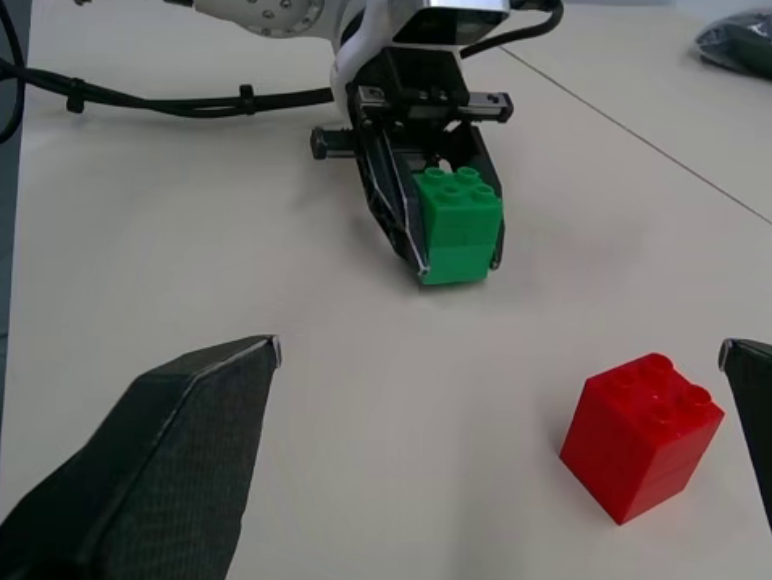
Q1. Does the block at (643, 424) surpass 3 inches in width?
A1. no

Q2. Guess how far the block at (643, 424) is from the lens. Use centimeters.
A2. It's 18.0 centimeters away.

